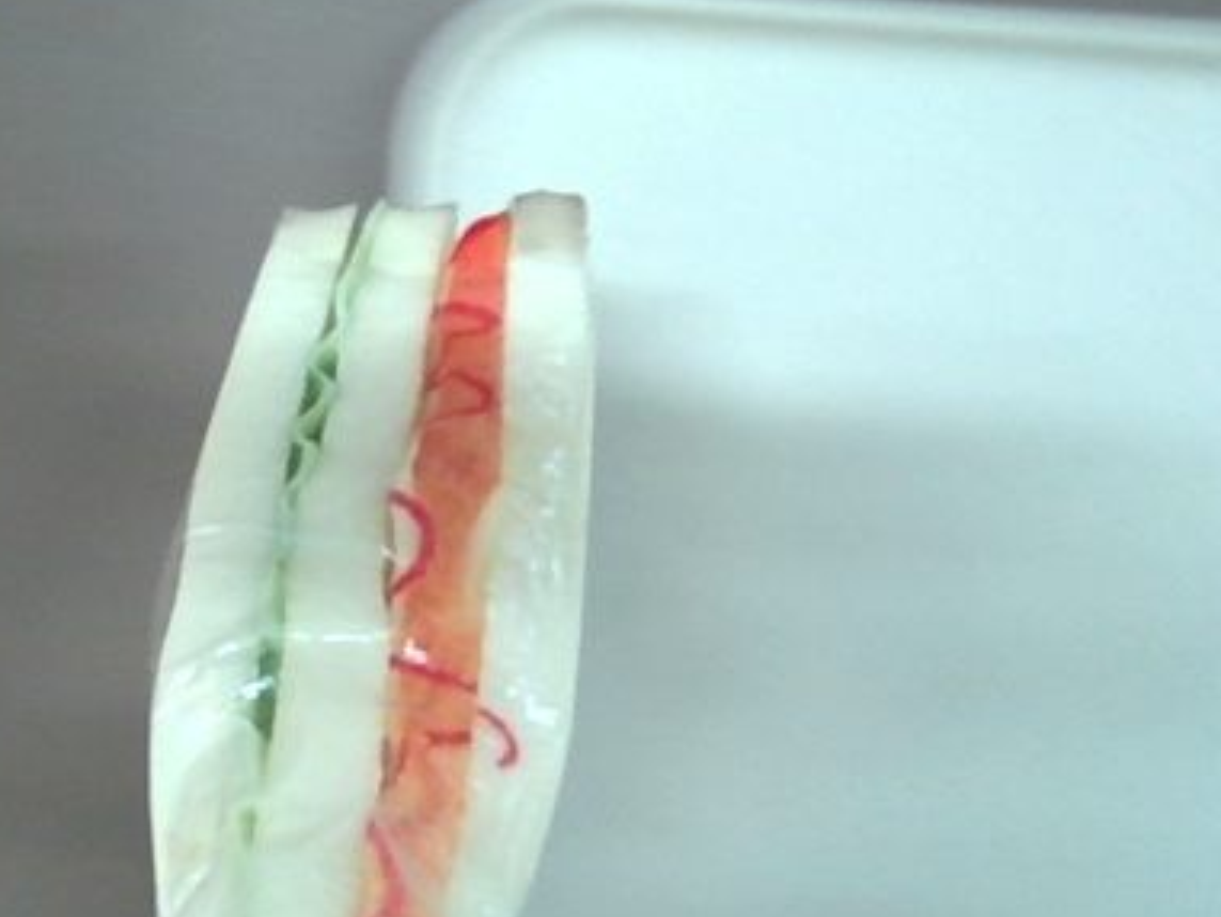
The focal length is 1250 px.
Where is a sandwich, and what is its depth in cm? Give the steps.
Pixel: (370, 732)
Edges: (151, 737), (559, 780)
Span in the image = sqrt((559 - 151)**2 + (780 - 737)**2) = 410 px
Actual span ~ 4.3 cm
Distance = focal length * actual span / span in the image = 1250 * 4.3 / 410 = 13.1 cm
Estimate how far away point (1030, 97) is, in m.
0.253
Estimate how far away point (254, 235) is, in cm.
27.7
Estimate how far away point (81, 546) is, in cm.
30.3
